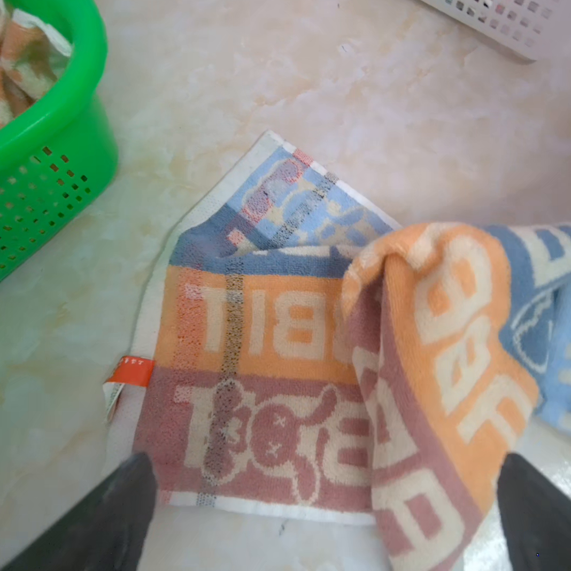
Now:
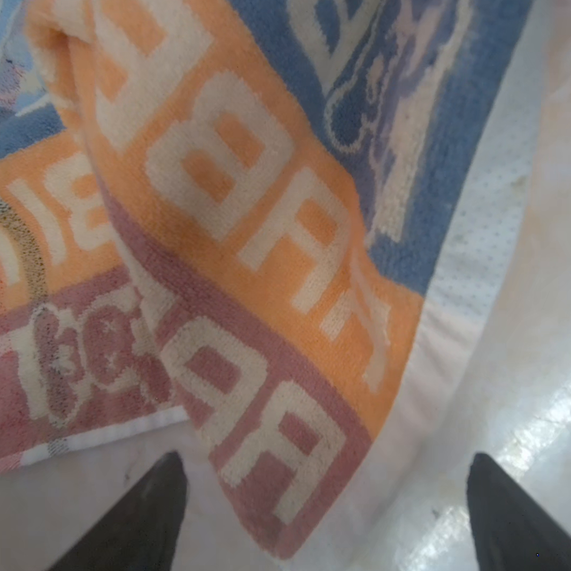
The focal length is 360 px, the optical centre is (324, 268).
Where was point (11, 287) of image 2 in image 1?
[207, 352]
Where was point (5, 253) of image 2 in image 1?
[213, 318]
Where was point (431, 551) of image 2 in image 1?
out of view
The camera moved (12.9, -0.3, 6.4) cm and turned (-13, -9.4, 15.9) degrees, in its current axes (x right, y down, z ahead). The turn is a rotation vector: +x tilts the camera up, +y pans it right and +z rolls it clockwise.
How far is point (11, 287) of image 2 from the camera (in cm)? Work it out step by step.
Match in image 1: (207, 352)
Lens distortion: small
Without the rotation = (207, 352) rotated by (13, 9.4, -15.9) degrees = (286, 287)
Parallax in x = 286 - 11 = 275 px
Pixels from centre = 286 - 324 = -38 px
Depth = (focal length * move right - pixels from centre * move ahead) / parallax = (360 * 12.9 - (-38) * 6.4) / 275 = (4644 - (-243.2)) / 275 = 4887.2 / 275 = 17.8 cm
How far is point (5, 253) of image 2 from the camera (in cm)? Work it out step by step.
Match in image 1: (213, 318)
Lens distortion: small
Without the rotation = (213, 318) rotated by (13, 9.4, -15.9) degrees = (282, 256)
Parallax in x = 282 - 5 = 277 px
Pixels from centre = 282 - 324 = -42 px
Depth = (focal length * move right - pixels from centre * move ahead) / parallax = (360 * 12.9 - (-42) * 6.4) / 277 = (4644 - (-268.8)) / 277 = 4912.8 / 277 = 17.7 cm
